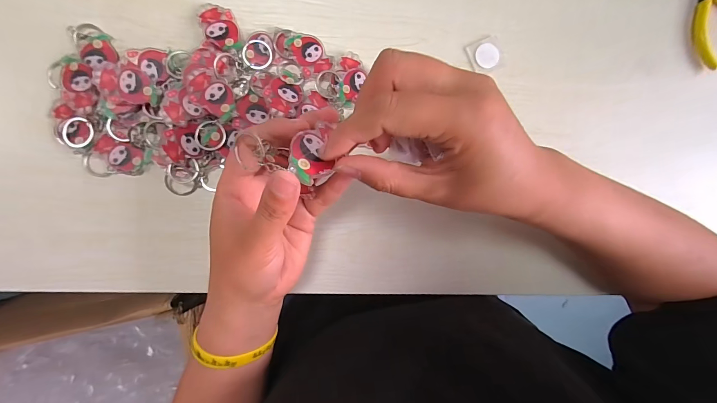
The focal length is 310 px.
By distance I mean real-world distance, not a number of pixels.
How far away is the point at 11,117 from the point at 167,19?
0.503ft

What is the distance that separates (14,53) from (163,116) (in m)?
0.143

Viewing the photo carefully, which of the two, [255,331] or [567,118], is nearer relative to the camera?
[255,331]

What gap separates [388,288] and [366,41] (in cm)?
22.9

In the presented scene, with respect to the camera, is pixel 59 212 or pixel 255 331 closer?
pixel 255 331

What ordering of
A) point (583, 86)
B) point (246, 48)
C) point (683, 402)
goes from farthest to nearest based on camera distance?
point (583, 86) > point (246, 48) > point (683, 402)

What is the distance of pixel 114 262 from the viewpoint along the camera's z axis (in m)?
0.285

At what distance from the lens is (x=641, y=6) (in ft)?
1.006

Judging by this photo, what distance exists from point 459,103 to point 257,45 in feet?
0.690

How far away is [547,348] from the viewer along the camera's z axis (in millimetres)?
229

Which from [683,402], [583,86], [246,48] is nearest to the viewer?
[683,402]

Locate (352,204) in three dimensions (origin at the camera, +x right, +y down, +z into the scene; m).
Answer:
(-0.006, 0.003, 0.297)

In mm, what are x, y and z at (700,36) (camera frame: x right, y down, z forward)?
(340, -164, 311)

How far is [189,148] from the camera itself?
0.866 feet

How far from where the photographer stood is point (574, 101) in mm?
310

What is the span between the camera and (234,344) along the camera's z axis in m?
0.233

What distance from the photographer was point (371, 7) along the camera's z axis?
291 millimetres

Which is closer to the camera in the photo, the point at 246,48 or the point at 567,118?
the point at 246,48

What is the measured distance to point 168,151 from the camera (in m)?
0.259

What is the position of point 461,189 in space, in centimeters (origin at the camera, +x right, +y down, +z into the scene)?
(5.5, -0.7, 16.9)

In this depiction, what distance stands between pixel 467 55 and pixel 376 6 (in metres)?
0.096

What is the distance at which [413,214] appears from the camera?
293mm

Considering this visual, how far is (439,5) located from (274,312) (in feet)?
1.021
